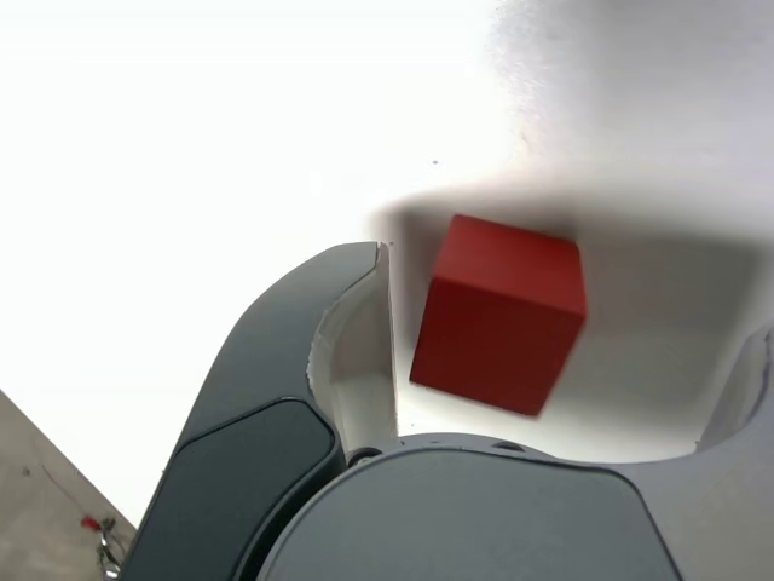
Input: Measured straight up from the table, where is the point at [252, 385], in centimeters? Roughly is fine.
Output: approximately 10cm
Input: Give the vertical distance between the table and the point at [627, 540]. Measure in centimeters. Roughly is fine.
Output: approximately 11cm
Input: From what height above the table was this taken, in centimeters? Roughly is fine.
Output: approximately 14cm
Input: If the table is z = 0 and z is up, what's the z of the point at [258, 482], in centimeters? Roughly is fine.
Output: approximately 11cm
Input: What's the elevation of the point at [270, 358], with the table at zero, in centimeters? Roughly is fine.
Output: approximately 9cm
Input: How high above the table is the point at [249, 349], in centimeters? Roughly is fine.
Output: approximately 9cm
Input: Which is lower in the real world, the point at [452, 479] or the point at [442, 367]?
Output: the point at [442, 367]
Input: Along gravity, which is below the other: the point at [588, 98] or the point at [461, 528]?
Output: the point at [588, 98]
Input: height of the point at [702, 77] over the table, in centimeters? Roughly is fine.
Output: approximately 0cm
